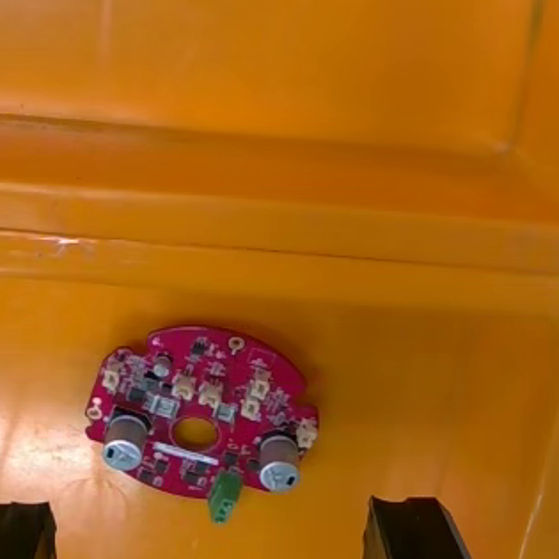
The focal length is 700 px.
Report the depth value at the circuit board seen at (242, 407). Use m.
0.277 m
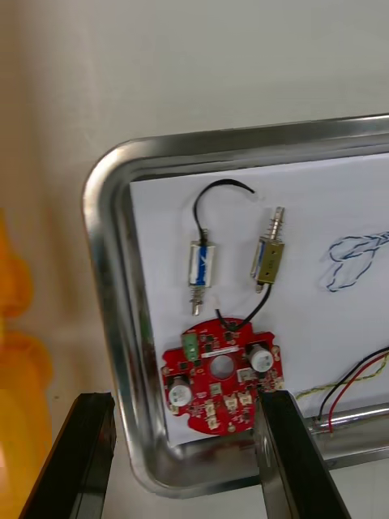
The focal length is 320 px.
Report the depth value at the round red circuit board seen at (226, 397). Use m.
0.239 m
